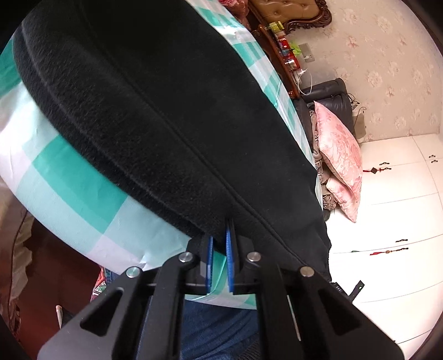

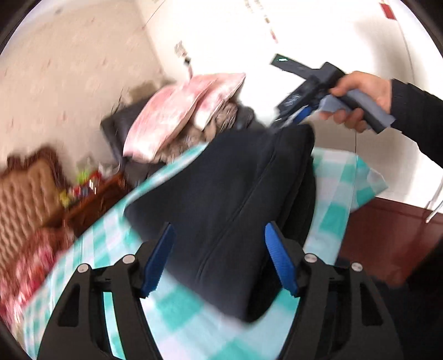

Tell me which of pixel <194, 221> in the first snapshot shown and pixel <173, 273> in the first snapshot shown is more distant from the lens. Pixel <194, 221> in the first snapshot shown.
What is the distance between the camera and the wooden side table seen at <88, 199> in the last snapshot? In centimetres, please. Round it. 85 centimetres.
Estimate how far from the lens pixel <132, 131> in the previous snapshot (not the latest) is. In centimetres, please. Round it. 8 centimetres.
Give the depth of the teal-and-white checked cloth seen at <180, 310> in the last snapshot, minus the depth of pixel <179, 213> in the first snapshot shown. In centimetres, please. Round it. 8 centimetres.
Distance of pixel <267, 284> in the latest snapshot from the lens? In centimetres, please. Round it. 16 centimetres.
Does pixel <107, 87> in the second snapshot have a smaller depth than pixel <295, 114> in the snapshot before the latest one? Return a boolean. False
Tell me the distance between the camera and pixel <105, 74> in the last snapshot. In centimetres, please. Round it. 104 centimetres.
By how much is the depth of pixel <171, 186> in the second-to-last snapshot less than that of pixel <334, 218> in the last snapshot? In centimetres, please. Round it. 11 centimetres.
